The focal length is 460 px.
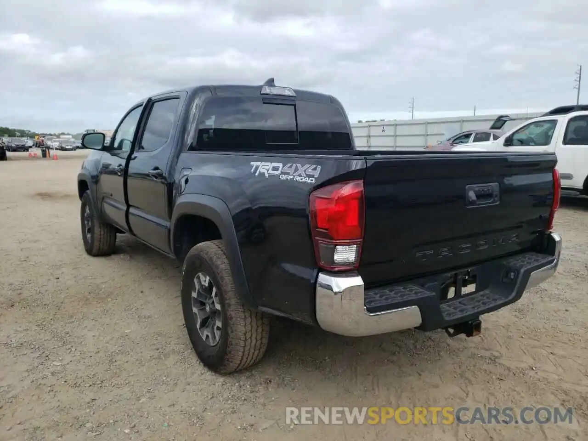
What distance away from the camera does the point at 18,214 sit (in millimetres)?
9086

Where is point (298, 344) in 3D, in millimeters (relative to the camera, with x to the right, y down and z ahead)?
(37, 941, 3506)

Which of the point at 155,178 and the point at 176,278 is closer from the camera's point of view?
the point at 155,178

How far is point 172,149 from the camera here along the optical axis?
3650 mm

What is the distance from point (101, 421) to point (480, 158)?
262 cm

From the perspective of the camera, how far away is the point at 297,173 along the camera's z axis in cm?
239

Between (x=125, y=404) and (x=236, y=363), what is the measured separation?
0.70 m

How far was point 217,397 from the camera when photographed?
285cm

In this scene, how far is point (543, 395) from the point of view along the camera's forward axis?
284 centimetres

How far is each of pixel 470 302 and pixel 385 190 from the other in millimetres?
979

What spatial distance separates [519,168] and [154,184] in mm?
2745

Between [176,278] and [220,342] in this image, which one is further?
[176,278]

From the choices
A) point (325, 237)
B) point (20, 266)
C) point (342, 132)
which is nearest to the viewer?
point (325, 237)

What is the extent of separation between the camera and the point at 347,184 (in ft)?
7.24

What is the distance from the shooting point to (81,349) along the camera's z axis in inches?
136

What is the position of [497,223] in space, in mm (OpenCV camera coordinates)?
(1270, 19, 2885)

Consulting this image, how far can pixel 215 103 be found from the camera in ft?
12.2

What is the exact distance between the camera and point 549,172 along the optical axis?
3156 mm

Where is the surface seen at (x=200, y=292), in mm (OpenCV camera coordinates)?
(-641, 493, 3174)

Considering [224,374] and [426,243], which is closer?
[426,243]

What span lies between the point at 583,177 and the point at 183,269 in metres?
8.25

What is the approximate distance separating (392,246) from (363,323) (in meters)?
0.43

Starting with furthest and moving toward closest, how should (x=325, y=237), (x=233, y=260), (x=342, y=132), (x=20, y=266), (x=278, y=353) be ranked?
(x=20, y=266), (x=342, y=132), (x=278, y=353), (x=233, y=260), (x=325, y=237)
